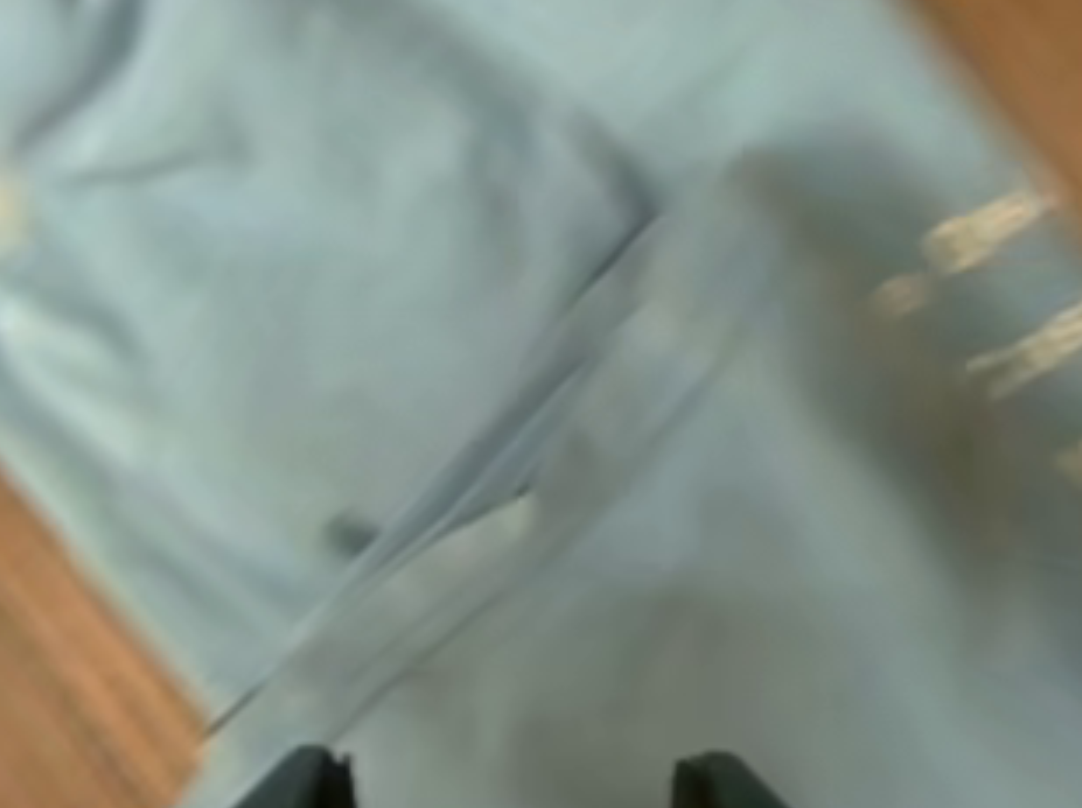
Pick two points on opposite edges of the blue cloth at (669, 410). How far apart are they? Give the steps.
Real size ≈ 19.7 cm
Edge pixels: (205, 773), (1013, 142)
Apparent size = sqrt((1013 - 205)^2 + (773 - 142)^2) = 1025 px
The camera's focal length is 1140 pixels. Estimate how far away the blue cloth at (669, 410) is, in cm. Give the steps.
Depth = focal length * real size / apparent size = 1140 * 19.7 / 1025 = 21.9 cm
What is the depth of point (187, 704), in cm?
23.8
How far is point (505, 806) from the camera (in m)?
0.220
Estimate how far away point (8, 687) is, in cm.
24.9
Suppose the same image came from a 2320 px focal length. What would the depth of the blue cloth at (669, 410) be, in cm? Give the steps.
Depth = focal length * real size / apparent size = 2320 * 19.7 / 1025 = 44.6 cm
